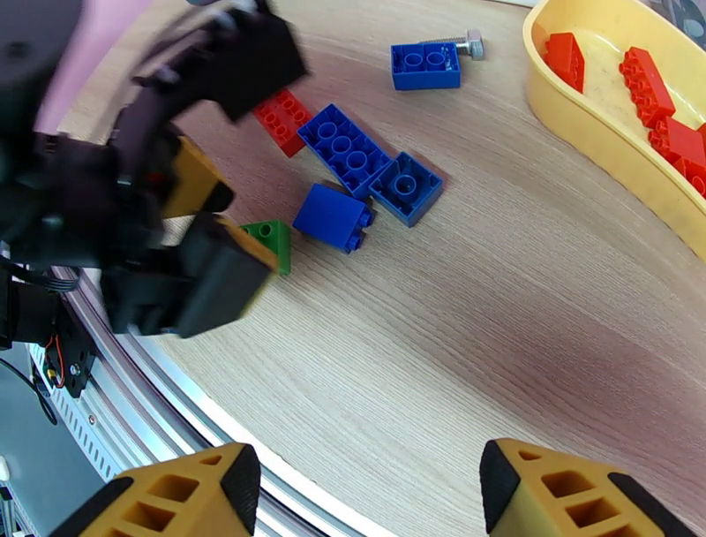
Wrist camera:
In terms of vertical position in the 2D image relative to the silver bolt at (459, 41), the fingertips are further down.
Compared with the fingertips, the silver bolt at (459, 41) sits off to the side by 2.7in to the right.
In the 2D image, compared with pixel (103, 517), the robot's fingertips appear higher.
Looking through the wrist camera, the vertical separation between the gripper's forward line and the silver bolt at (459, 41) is 5.4in up.
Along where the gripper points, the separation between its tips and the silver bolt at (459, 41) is 8.9in.
